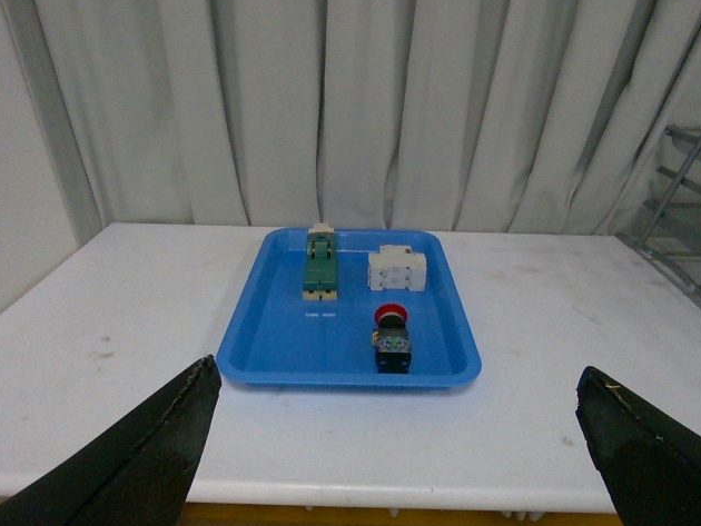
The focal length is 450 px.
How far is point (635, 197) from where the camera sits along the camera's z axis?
0.706 metres

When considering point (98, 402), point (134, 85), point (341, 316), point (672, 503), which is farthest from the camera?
point (134, 85)

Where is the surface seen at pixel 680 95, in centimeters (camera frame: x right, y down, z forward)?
(45.7, -23.2, 61.1)

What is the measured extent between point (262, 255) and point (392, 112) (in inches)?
10.78

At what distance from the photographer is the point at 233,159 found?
0.681 m

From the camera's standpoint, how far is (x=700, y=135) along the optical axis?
607 millimetres

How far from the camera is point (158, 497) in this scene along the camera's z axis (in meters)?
0.076

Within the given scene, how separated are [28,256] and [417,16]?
620 millimetres

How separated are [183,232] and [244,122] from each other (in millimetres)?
223

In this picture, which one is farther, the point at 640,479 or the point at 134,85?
the point at 134,85

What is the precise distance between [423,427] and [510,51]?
49.3 centimetres

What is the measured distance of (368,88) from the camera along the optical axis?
615 millimetres

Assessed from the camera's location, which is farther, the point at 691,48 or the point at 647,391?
the point at 691,48

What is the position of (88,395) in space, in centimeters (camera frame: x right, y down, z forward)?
(-25.9, 13.1, 43.5)

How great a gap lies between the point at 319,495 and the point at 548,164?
56.5cm

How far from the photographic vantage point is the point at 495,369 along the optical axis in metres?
0.474

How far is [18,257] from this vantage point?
23.59 inches

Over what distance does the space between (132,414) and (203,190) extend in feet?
2.215

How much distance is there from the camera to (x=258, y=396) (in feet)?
1.431

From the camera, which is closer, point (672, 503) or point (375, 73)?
point (672, 503)

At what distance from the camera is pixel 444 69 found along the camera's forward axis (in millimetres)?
602

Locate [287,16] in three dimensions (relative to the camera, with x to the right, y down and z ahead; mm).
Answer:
(-80, -315, 568)

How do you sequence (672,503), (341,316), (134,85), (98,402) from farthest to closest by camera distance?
(134,85) > (341,316) > (98,402) > (672,503)
